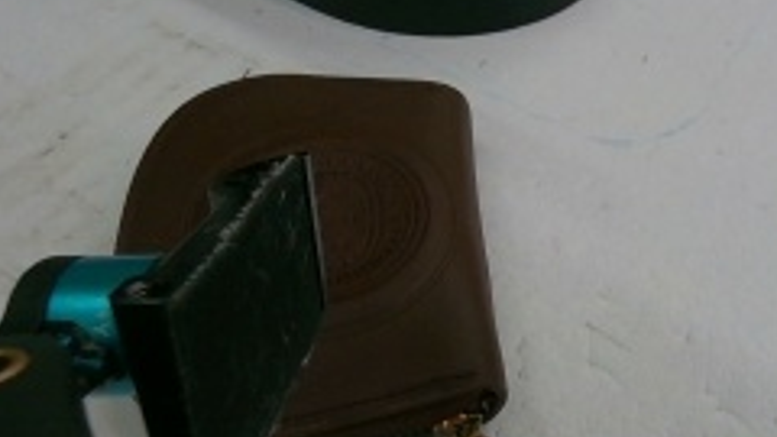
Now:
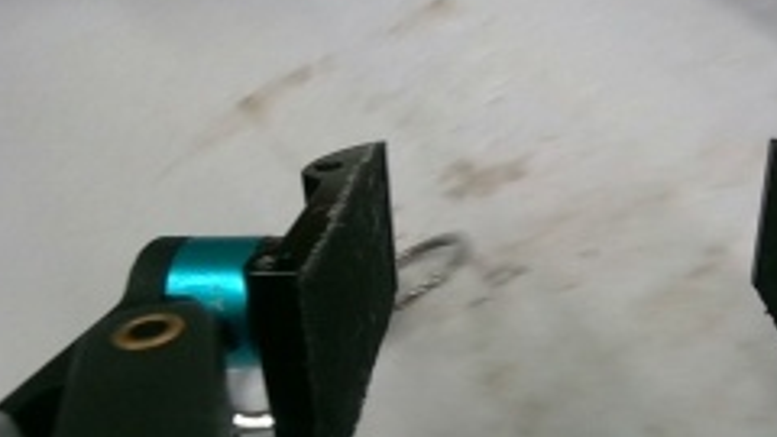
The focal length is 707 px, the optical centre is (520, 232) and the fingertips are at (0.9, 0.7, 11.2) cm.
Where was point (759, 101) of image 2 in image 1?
[130, 32]
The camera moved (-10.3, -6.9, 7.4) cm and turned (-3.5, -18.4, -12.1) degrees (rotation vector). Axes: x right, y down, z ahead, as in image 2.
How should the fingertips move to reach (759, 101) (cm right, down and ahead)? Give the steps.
In image 1: (130, 32)
Lens distortion: small
Corrected for the turn = (130, 32) rotated by (3.5, 18.4, 12.1) degrees = (432, -41)
Disparity in x = 432 - 759 = -327 px
Pixels from centre = 432 - 520 = -88 px
Depth = (focal length × move right - pixels from centre × move ahead) / disparity = (707 × (-10.3) - (-88) × 7.4) / (-327) = (-7282.1 - (-651.2)) / (-327) = -6630.9 / (-327) = 20.3 cm
Right of the camera = (x - centre x) × depth / focal length = (759 - 520) × 20.3 / 707 = 6.9 cm
Down from the camera = (y - centre y) × depth / focal length = (101 - 232) × 20.3 / 707 = -3.8 cm
From the fingertips = (right, down, depth) - fingertips = (6.9, -3.8, 20.3) - (0.9, 0.7, 11.2) = (6.0, -4.5, 9.1) cm
Between the fingers? no
